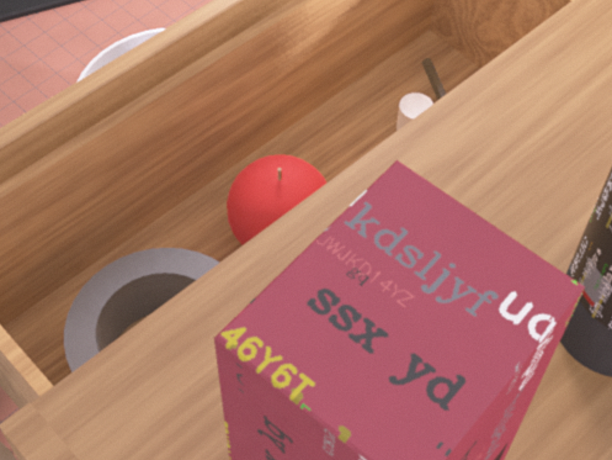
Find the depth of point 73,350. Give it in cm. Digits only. 61.4
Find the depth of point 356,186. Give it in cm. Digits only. 54.2
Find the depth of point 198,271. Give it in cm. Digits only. 64.4
